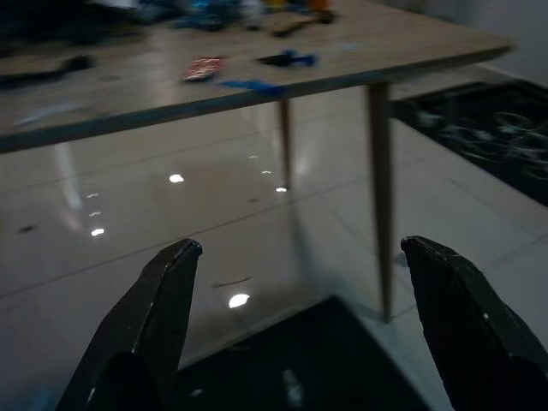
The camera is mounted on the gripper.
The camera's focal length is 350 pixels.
[INFO] depth order the spot at <56, 119> vs the spot at <307, 67> - farther: The spot at <307, 67>.
[INFO] the spot at <372, 139> z-depth: 68.2 cm.
[INFO] the spot at <184, 84> depth value: 40.1 cm.
